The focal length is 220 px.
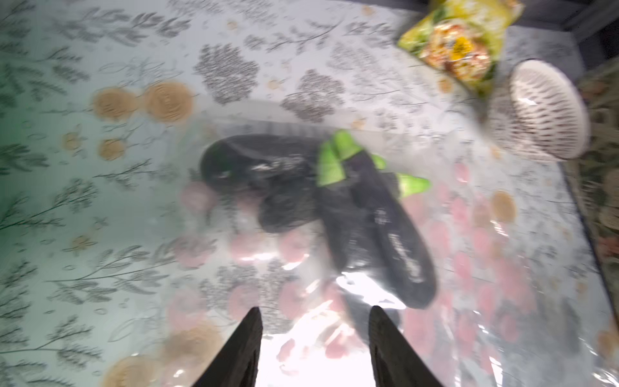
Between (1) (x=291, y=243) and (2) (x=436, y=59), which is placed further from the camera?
(2) (x=436, y=59)

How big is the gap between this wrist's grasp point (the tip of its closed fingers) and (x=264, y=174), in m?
0.108

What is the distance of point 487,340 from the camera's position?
229 millimetres

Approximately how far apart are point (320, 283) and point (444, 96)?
26.8 cm

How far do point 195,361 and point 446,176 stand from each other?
0.973ft

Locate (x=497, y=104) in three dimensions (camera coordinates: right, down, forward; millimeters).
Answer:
(207, -92, 243)

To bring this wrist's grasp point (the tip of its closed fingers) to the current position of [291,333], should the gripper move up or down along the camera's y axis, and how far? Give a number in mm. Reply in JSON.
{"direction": "down", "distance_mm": 61}

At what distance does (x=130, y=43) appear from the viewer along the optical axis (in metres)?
0.194

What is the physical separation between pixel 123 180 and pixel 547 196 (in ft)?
1.601

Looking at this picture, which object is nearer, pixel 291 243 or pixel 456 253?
pixel 291 243

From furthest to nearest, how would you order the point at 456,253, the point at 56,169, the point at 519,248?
the point at 519,248, the point at 456,253, the point at 56,169

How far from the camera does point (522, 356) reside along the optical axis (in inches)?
9.29

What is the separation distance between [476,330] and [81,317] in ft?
1.130

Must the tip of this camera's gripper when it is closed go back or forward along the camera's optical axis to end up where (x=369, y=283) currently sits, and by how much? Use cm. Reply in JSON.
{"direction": "forward", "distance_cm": 7.7}

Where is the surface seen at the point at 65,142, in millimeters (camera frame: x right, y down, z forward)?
(-191, -36, 167)

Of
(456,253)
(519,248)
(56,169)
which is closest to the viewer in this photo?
(56,169)

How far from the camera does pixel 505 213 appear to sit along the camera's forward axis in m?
0.271

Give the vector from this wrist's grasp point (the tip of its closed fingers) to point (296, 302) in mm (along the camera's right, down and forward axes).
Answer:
(-14, 39, 93)

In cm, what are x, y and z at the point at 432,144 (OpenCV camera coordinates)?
(14.4, -5.4, 26.2)

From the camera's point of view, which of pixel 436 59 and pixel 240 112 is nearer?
pixel 240 112

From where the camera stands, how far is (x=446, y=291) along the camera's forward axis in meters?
0.228

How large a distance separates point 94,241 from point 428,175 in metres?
0.313

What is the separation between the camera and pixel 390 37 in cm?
27.8

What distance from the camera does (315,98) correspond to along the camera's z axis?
0.762 ft

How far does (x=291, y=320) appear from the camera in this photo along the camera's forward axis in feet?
0.605

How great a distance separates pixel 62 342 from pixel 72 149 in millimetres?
128

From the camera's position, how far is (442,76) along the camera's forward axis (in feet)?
0.946
